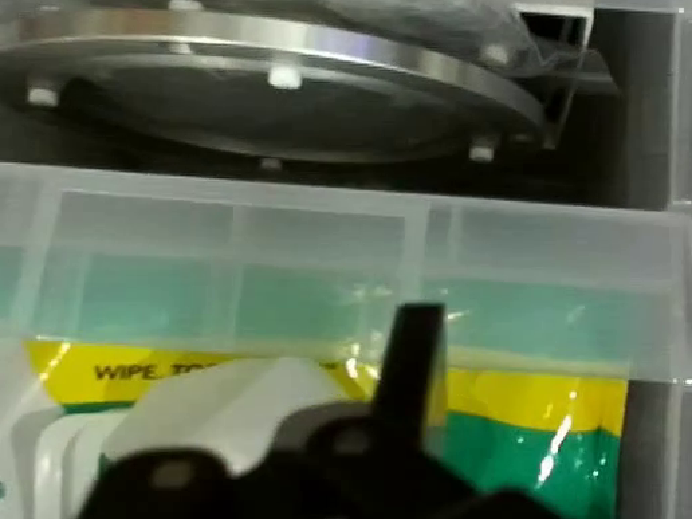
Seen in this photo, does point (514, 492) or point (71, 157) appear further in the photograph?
point (71, 157)

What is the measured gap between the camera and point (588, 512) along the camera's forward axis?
30.1cm

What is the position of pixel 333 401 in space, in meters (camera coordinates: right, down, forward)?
(-0.003, 0.040, 0.287)

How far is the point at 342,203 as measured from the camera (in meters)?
0.285

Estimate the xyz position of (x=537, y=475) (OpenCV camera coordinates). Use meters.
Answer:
(0.059, 0.067, 0.303)

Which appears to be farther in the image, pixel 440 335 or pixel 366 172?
pixel 366 172

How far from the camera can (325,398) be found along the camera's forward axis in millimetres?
287

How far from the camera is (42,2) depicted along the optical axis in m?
0.322

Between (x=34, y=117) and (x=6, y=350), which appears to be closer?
(x=6, y=350)

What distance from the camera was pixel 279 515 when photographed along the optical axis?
0.114 meters

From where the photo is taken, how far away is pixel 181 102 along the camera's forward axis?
35.3 cm

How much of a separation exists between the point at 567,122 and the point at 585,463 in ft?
0.528

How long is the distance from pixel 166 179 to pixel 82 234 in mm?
27

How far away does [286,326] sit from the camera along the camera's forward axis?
0.911 ft

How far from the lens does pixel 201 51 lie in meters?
0.290

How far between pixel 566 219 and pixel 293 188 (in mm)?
79

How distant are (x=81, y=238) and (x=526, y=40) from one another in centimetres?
14.8
